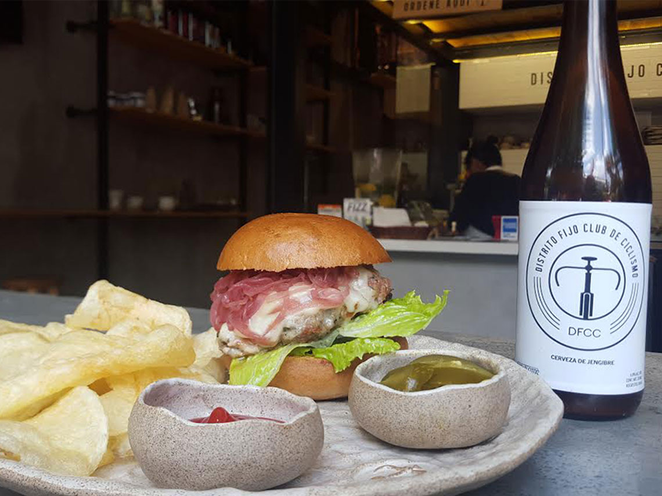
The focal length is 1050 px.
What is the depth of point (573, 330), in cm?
46.0
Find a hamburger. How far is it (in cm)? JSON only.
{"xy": [309, 305], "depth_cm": 54.4}
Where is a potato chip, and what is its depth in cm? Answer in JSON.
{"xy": [124, 308], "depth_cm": 55.3}
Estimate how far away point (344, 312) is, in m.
0.556
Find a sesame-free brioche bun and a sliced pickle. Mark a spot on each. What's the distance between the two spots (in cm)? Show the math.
Sesame-free brioche bun: pixel (299, 244), depth ≈ 53.4 cm
Sliced pickle: pixel (435, 373), depth ≈ 43.8 cm
Difference across the image ≈ 8.1 cm
Depth difference = 53.4 - 43.8 = 9.6 cm
Total distance = √(difference across the image² + depth difference²) = √(8.1² + 9.6²) = 12.6 cm
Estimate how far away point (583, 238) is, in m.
0.458
